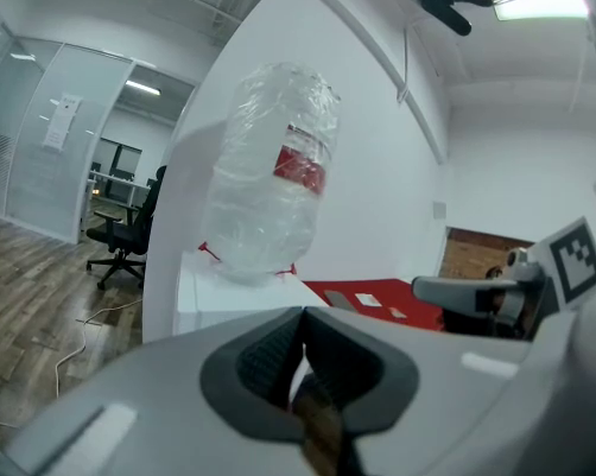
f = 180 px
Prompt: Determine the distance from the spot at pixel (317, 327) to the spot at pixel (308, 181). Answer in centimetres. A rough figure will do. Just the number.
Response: 26

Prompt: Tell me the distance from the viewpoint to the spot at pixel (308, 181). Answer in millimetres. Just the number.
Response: 307

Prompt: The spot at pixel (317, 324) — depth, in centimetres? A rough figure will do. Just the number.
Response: 10

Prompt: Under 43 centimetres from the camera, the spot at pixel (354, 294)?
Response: nope

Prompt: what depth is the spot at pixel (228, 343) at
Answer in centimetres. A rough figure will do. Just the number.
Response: 7

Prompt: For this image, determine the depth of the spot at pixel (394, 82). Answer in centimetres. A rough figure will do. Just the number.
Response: 85

